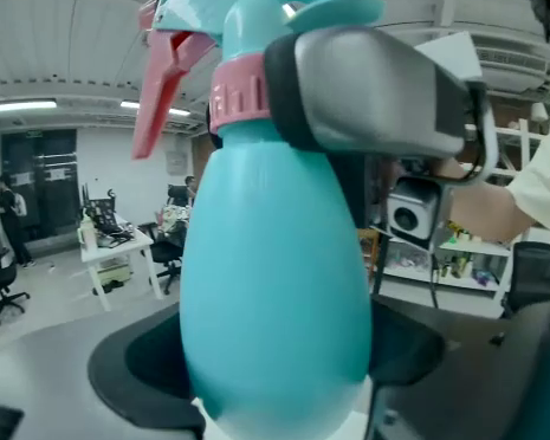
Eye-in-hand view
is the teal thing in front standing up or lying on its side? it's upright in the view, with its nozzle end at the top.
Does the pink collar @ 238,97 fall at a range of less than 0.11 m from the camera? yes
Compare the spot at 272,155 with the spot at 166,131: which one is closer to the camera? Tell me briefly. The spot at 272,155.
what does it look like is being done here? a gripper seems to be grasping or handling a teal spray bottle.
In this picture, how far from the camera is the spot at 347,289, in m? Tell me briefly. The camera is 0.063 m from the spot at 347,289.
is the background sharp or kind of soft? kind of soft and grainy
